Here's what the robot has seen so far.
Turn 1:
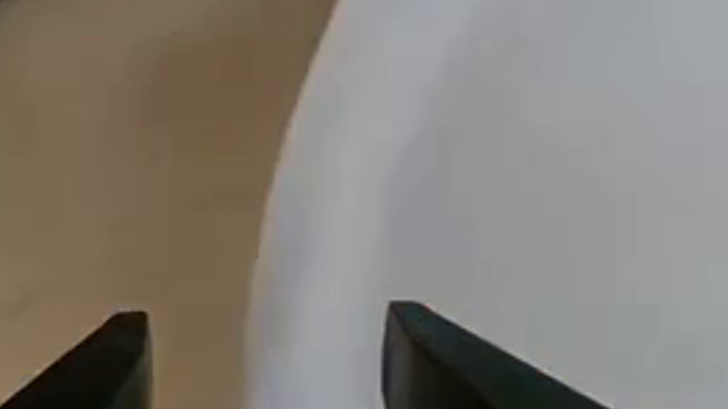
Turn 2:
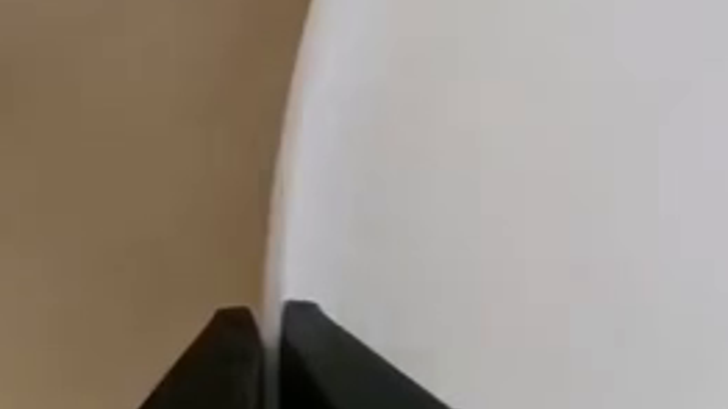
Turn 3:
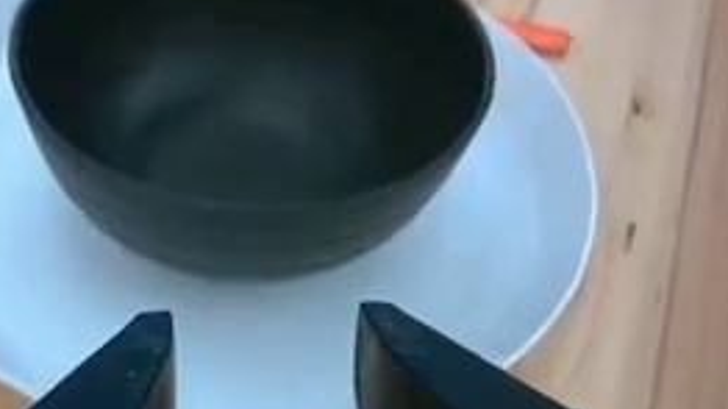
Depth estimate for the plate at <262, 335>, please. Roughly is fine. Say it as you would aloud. twenty-nine centimetres
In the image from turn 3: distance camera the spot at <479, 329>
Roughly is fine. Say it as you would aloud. thirty centimetres
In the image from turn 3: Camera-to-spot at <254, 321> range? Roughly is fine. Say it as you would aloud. twenty-nine centimetres
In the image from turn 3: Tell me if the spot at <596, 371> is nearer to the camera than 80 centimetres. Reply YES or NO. YES
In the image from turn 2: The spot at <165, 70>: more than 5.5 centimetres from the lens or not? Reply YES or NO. YES
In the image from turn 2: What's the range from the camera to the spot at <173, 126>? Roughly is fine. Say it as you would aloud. thirteen centimetres
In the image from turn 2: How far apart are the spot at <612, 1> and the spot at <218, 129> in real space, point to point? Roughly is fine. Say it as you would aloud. six centimetres
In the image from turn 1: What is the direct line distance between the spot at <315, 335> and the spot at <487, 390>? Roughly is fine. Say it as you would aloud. four centimetres
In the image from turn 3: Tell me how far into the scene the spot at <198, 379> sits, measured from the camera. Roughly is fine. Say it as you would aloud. twenty-seven centimetres
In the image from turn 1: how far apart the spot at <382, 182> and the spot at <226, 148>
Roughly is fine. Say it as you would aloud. two centimetres
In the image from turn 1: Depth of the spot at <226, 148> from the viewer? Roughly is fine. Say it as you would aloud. twelve centimetres
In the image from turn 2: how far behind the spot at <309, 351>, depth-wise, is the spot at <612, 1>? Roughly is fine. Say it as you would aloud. four centimetres
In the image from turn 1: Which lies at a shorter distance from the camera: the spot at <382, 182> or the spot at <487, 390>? the spot at <487, 390>
